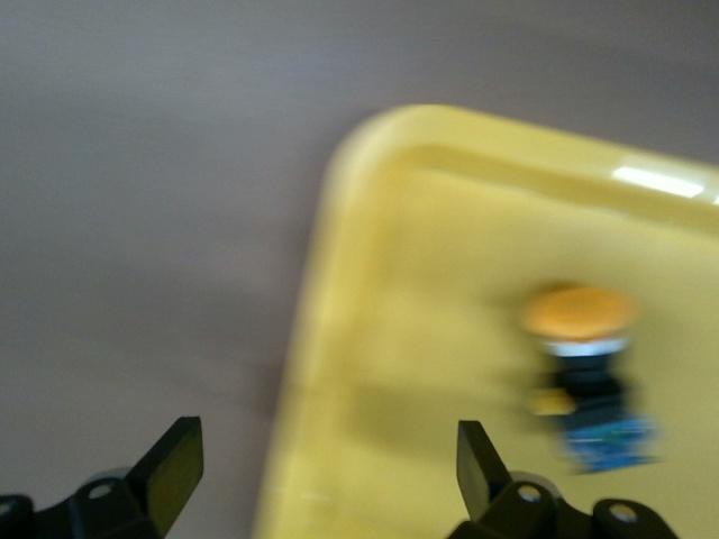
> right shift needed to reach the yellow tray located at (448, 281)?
yes
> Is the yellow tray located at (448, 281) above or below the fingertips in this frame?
The yellow tray located at (448, 281) appears above the fingertips in the frame.
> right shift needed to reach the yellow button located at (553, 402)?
yes
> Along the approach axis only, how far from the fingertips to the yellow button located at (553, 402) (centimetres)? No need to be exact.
Around 4 centimetres forward.
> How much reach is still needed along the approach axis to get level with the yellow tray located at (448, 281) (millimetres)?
The yellow tray located at (448, 281): 51 millimetres.
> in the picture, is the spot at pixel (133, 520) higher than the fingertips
No.
